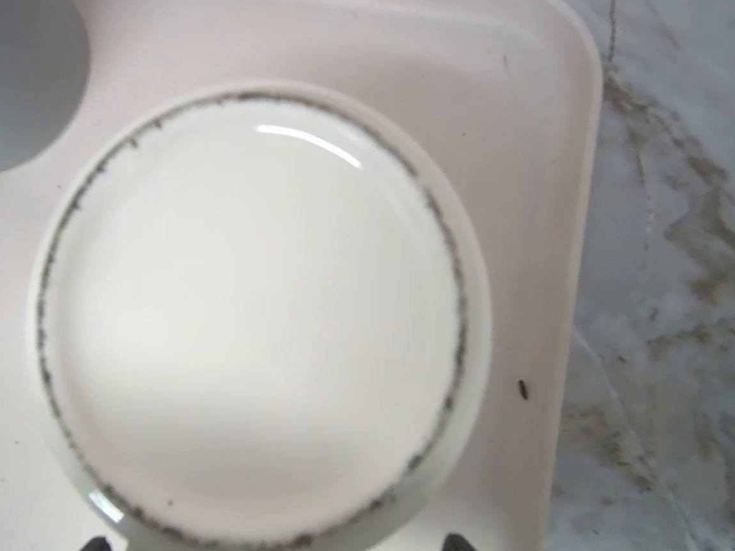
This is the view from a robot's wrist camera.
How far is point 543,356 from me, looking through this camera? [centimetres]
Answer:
15.7 cm
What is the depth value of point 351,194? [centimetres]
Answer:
7.6 cm
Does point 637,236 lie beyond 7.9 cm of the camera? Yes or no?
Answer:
yes
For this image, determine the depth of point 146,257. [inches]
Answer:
3.1 in
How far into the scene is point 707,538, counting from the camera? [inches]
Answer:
6.1 in
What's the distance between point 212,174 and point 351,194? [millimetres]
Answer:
25 mm
